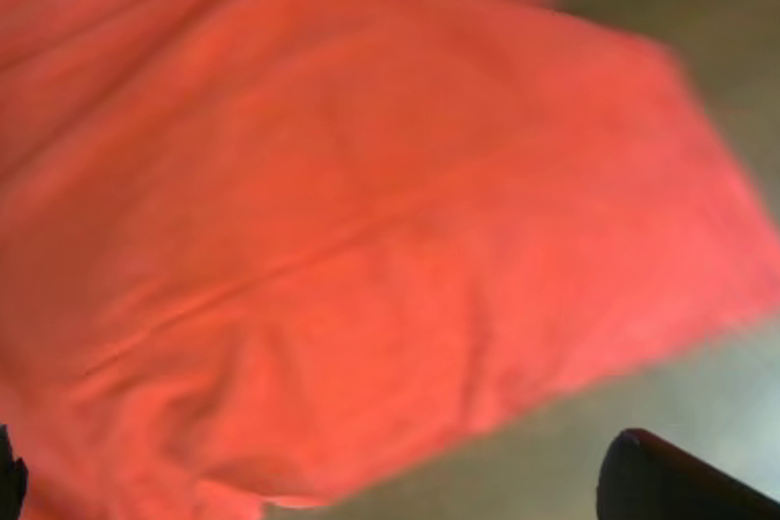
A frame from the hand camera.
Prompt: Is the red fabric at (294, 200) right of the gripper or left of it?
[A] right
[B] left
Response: [B] left

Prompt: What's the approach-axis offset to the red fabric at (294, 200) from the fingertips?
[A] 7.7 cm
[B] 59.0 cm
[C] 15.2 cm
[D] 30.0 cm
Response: [D] 30.0 cm

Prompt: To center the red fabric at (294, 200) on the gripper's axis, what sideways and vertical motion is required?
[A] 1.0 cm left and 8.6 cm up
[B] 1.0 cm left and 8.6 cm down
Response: [B] 1.0 cm left and 8.6 cm down

